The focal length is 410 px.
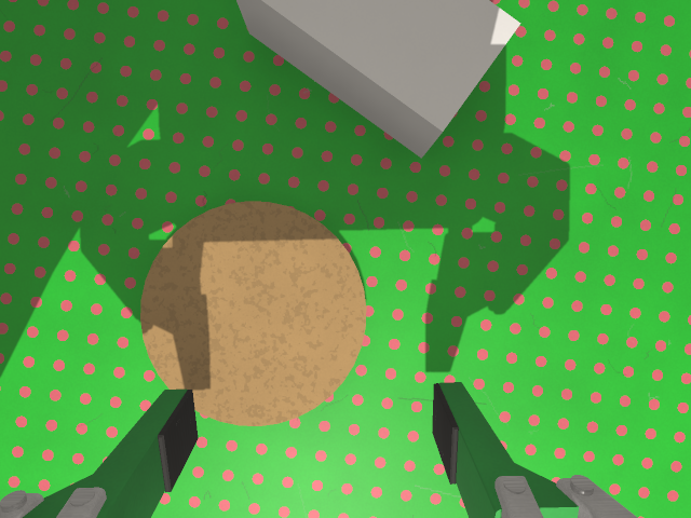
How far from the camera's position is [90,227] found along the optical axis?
0.162 meters

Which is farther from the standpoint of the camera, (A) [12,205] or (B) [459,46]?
(A) [12,205]

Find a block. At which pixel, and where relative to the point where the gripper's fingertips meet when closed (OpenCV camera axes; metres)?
(388, 54), offset (0.024, -0.116, -0.011)

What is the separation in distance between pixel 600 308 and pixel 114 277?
0.192 metres

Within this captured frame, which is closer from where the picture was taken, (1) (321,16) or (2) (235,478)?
(1) (321,16)

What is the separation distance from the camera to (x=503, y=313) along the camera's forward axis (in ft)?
0.538

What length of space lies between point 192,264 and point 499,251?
0.119m

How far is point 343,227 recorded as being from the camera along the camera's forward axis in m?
0.163

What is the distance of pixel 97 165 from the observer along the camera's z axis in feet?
0.532

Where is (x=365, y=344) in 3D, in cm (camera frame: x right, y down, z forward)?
(0.8, 3.4, 16.3)

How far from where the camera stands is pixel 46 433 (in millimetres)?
161

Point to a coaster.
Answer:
[254, 313]

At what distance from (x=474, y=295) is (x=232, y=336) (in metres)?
0.095

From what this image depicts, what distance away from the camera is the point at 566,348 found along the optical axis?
0.164 meters

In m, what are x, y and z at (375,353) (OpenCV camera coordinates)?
(0.012, 0.037, 0.163)

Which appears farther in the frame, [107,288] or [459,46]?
[107,288]

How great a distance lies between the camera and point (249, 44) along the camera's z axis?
0.163 meters

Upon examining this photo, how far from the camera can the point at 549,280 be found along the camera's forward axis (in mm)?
164
